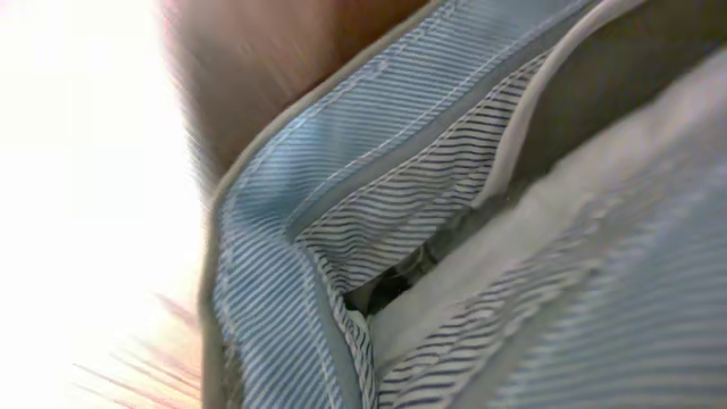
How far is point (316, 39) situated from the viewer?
63 millimetres

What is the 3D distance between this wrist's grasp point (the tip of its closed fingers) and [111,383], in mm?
67

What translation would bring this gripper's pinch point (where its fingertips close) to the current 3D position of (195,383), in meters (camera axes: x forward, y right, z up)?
(0.007, -0.047, -0.016)

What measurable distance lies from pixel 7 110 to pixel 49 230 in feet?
0.08

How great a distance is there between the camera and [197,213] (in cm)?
7.6

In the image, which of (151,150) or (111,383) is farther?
(111,383)

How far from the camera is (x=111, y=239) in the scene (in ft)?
0.24

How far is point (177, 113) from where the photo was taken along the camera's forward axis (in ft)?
0.21

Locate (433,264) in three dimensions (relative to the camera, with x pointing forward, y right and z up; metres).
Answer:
(0.086, 0.016, -0.014)

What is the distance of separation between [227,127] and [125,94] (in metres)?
0.02

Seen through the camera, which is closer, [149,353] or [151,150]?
[151,150]

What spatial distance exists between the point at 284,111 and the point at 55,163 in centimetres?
4.1

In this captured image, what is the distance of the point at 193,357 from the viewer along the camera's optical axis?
0.318 feet

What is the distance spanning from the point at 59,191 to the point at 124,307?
0.03 metres

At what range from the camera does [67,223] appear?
0.233 ft

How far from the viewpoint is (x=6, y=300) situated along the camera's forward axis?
0.252ft

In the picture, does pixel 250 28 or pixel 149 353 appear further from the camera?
pixel 149 353

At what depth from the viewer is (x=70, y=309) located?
0.08m

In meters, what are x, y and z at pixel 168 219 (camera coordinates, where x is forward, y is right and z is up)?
(0.075, -0.040, -0.003)

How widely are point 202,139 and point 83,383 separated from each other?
7.6 cm

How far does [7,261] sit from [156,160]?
3.8 cm

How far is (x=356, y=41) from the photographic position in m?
0.07

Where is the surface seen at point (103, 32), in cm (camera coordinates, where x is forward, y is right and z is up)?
(5.6, -4.0, 2.7)
